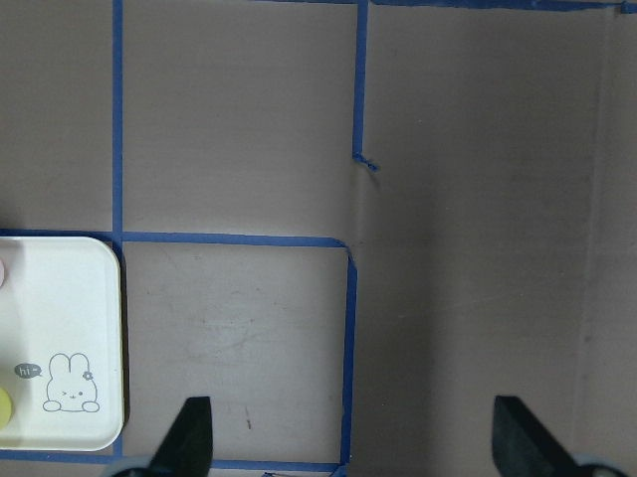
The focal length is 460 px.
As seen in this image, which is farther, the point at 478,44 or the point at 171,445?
the point at 478,44

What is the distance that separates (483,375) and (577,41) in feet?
1.141

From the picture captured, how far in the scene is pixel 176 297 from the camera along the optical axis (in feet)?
1.561

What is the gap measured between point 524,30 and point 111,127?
1.375 feet

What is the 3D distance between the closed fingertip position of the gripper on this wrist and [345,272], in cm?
31.3

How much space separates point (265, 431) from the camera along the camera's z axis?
1.594ft

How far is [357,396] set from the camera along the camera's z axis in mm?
482

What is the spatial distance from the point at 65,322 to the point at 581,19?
0.603m

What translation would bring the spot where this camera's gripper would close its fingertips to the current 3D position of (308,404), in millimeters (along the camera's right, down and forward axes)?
(-26, 115, 323)

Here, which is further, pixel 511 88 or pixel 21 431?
pixel 21 431

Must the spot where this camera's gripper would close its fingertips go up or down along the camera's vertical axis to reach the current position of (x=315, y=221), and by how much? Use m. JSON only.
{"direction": "up", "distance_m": 0.077}

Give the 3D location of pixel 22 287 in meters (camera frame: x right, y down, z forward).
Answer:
(-0.308, 0.049, 0.475)

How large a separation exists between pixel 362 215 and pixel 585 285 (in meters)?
0.239

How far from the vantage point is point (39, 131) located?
463 mm

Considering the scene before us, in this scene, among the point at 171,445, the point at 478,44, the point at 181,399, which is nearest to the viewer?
the point at 171,445

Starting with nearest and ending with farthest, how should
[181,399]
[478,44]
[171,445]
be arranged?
1. [171,445]
2. [478,44]
3. [181,399]

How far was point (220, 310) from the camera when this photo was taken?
0.476m

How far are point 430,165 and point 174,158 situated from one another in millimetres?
257

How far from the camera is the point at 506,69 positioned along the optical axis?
45.5 centimetres

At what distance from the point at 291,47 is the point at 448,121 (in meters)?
0.172

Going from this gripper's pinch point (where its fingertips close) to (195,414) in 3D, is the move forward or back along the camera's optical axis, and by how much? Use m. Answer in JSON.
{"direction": "back", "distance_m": 0.030}

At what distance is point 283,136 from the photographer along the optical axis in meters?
0.462

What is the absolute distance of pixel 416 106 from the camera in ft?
1.503

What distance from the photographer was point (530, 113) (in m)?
0.458

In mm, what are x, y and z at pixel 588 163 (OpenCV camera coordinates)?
(268, -77, 461)

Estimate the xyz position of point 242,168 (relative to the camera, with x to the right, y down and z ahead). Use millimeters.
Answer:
(-79, -73, 465)
